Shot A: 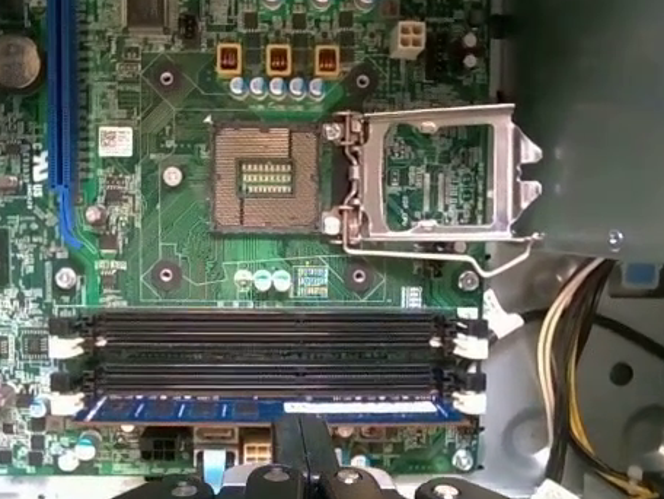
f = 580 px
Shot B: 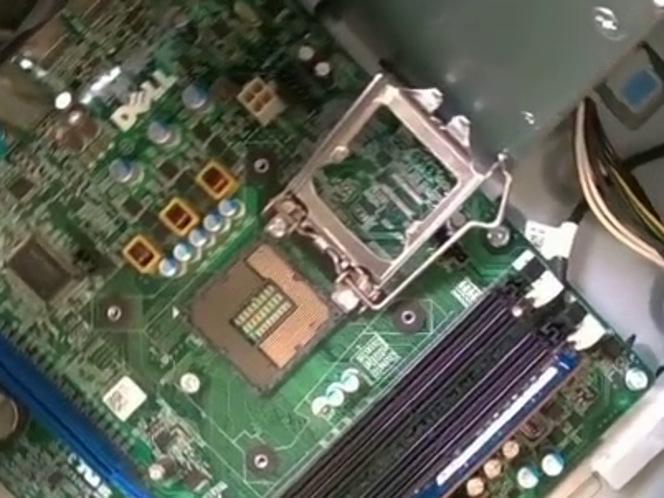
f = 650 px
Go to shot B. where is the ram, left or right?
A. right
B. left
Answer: A
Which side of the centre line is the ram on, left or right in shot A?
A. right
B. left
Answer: B
